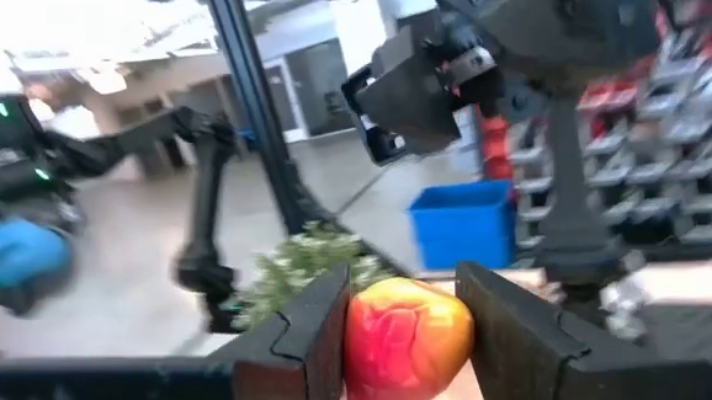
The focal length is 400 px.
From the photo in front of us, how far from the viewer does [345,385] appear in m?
0.092

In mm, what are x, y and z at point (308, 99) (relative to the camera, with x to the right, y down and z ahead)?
(-651, -1388, 5517)

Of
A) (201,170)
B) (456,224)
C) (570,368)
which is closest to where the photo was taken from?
(570,368)

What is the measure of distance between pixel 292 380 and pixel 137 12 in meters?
5.775

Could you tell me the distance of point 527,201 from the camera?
81.99 inches

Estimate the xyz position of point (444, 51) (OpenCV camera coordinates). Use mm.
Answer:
(45, -76, 203)

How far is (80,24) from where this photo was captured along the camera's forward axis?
4.504 metres

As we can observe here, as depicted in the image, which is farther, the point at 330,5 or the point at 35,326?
the point at 330,5

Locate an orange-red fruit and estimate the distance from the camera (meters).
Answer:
[405,334], 0.083 meters

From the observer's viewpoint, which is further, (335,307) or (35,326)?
(35,326)

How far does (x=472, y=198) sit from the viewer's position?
2.420 metres

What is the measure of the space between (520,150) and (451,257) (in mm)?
706

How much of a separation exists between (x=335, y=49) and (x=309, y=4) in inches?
24.79

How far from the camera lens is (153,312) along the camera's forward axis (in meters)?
2.865

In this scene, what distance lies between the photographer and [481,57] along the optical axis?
0.194 metres

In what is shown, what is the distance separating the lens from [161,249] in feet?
13.844

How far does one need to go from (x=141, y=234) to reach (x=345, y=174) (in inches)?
102.97

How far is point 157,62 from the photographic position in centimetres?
494.4
